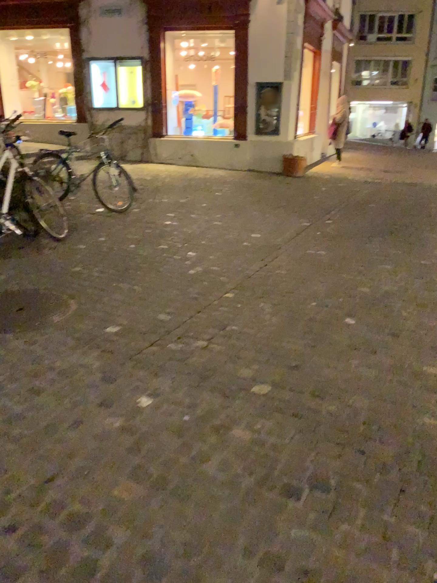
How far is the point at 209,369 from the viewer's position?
2623mm

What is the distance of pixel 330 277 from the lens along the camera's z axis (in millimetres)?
4051

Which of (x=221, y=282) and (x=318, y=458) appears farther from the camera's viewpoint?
(x=221, y=282)

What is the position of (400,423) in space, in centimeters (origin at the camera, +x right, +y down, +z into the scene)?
(80, 60, 211)

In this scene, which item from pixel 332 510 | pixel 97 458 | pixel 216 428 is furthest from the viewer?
pixel 216 428

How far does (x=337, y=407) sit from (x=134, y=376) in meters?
1.04

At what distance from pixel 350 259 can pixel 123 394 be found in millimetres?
2816

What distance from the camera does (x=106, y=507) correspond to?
1665 millimetres

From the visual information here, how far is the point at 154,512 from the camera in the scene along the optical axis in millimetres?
1637

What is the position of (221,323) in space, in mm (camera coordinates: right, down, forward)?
(21, 255, 3217)

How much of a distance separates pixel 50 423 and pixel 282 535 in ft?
3.70

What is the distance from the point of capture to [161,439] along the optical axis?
204 centimetres

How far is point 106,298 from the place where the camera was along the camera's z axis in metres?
3.62

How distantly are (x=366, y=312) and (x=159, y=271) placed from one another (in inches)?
71.1

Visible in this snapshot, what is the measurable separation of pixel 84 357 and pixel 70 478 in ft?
3.26

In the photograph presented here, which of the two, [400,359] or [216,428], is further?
[400,359]

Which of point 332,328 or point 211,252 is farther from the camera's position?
point 211,252

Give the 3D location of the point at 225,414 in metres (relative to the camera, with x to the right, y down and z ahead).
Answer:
(0.04, 0.59, 2.21)

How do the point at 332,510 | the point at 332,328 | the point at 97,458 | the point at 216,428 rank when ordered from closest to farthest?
the point at 332,510 < the point at 97,458 < the point at 216,428 < the point at 332,328

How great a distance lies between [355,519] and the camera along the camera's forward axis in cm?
160

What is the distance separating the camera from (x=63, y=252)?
4676 mm

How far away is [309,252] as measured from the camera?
15.5 ft

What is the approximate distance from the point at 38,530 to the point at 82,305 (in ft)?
6.78
